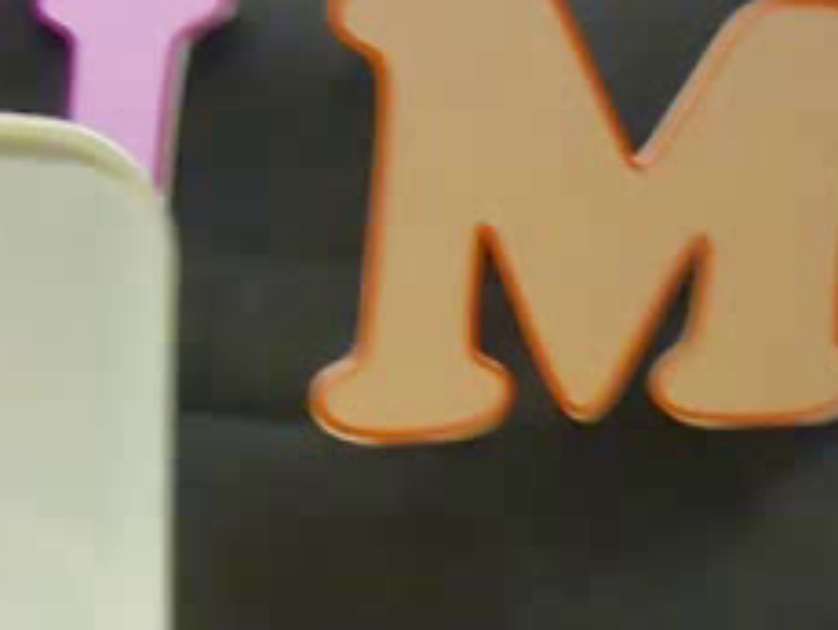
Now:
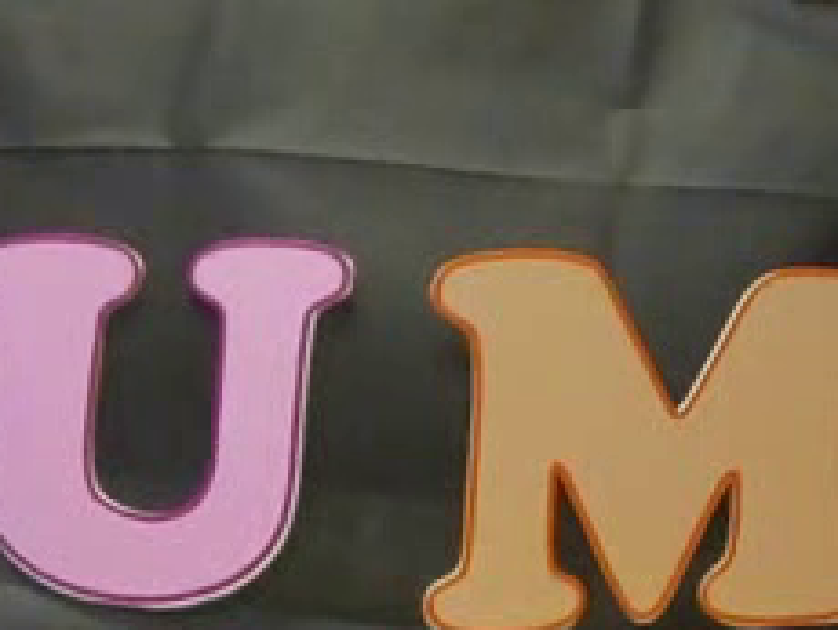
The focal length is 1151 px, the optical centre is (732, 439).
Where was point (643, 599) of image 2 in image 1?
[582, 390]
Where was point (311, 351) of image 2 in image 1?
[180, 85]
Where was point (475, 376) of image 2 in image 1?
[383, 114]
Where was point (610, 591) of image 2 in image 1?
[542, 381]
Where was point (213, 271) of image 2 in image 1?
out of view
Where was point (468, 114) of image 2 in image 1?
out of view
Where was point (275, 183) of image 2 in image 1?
out of view
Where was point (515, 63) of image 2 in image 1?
out of view
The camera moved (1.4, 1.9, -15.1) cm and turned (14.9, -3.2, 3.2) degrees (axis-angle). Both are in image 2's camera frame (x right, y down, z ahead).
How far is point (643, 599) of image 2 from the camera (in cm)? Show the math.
Match in image 1: (582, 390)
Lens distortion: too large to triangulate
Depth by eye ≈ 79.3 cm
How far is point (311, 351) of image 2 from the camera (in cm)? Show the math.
Match in image 1: (180, 85)
Lens distortion: too large to triangulate
Depth by eye ≈ 76.8 cm
